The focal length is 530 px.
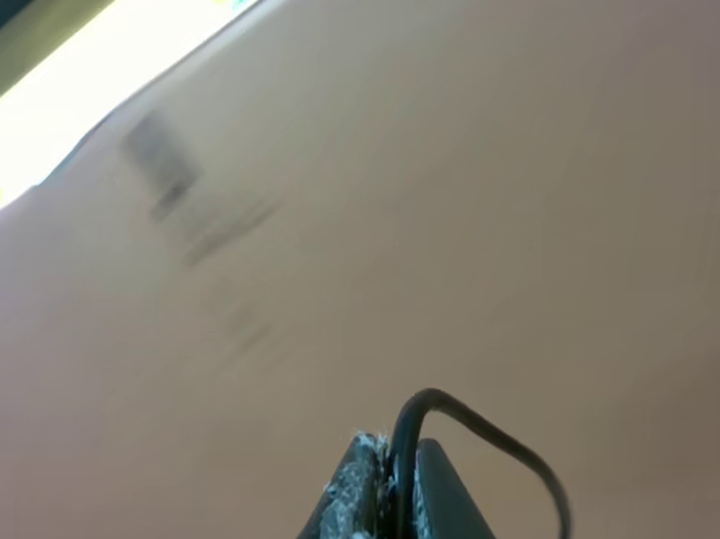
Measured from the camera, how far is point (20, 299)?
1.801 feet

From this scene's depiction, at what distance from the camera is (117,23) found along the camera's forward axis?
3.901 feet

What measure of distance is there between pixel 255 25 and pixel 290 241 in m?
0.181

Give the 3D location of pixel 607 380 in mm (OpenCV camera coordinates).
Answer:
(243, 110, 497)

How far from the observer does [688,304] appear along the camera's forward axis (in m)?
0.457

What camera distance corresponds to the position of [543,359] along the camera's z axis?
49.8 centimetres

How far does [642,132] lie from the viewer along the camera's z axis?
0.408 metres

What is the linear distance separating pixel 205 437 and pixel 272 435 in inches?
2.91

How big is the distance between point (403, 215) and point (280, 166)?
0.115m

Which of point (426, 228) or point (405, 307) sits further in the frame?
point (405, 307)

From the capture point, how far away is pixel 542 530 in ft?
1.900

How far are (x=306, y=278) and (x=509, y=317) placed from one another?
194 mm

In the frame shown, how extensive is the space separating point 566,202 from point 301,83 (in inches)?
9.56

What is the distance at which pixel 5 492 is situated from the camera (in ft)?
2.143

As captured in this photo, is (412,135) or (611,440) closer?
(412,135)

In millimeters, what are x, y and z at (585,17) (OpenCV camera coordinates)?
(173, -194, 387)

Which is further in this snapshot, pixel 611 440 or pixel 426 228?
pixel 611 440

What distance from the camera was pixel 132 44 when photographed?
1.196 metres

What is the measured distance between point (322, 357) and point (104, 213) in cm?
24.1

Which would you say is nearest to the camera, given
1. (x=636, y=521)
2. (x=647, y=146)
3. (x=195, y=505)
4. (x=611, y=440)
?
(x=647, y=146)

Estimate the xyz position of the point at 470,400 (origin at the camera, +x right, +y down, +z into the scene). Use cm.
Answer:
(11.3, 13.3, 52.7)

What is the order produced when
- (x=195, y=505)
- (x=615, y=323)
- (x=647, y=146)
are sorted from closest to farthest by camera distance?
(x=647, y=146) → (x=615, y=323) → (x=195, y=505)

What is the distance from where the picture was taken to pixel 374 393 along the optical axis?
538mm
